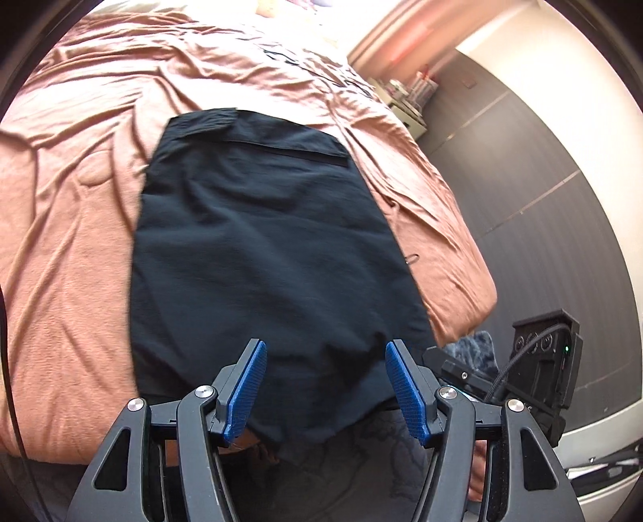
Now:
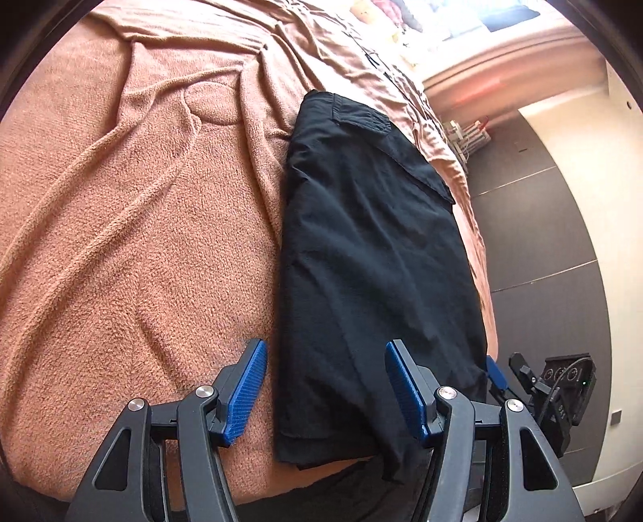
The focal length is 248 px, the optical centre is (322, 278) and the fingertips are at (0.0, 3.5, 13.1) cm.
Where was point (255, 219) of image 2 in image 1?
[126, 240]
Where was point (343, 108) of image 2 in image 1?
[190, 123]
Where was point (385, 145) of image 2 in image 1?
[235, 134]
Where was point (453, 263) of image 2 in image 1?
[341, 217]
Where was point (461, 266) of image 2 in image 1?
[358, 217]
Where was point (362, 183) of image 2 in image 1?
[201, 177]
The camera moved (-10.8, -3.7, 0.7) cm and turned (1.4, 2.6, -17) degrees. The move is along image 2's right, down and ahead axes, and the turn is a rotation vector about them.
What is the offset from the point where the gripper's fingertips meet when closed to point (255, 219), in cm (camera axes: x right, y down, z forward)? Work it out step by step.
Same point in image 1: (126, 240)
Lens distortion: too large to triangulate
Estimated depth: about 13.4 cm
Right of the camera: about -3.8 cm
Down from the camera: about -3.4 cm
From the fingertips = (right, down, depth) - fingertips = (-3.8, -3.4, 13.4) - (0.0, 3.5, 13.1) = (-3.8, -6.9, 0.3) cm
Is that point where the fingertips would close? no
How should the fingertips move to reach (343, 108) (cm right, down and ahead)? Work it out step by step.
Same point in image 1: (190, 123)
Lens distortion: too large to triangulate
Estimated depth: about 20.6 cm
Right of the camera: about 2.1 cm
Down from the camera: about -17.1 cm
From the fingertips = (right, down, depth) - fingertips = (2.1, -17.1, 20.6) - (0.0, 3.5, 13.1) = (2.1, -20.6, 7.5) cm
Is that point where the fingertips would close? no
